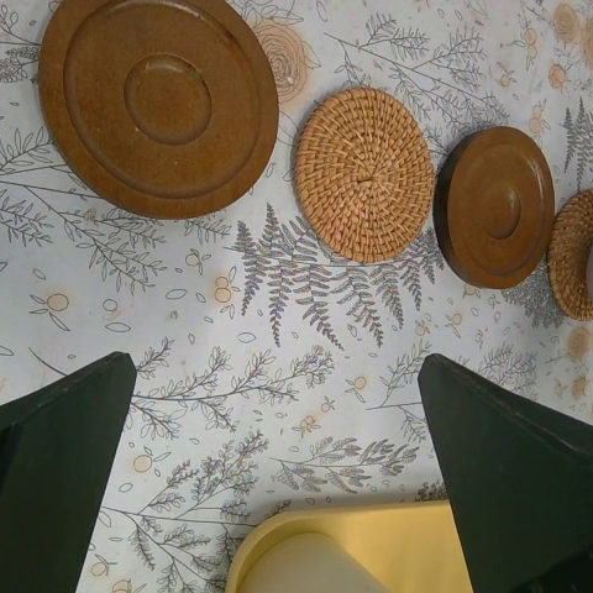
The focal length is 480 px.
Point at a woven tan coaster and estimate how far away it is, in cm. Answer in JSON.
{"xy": [363, 174], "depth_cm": 27.6}
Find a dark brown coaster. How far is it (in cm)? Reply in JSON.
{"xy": [157, 101], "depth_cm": 21.8}
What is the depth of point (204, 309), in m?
0.245
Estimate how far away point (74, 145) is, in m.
0.202
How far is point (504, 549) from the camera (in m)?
0.095
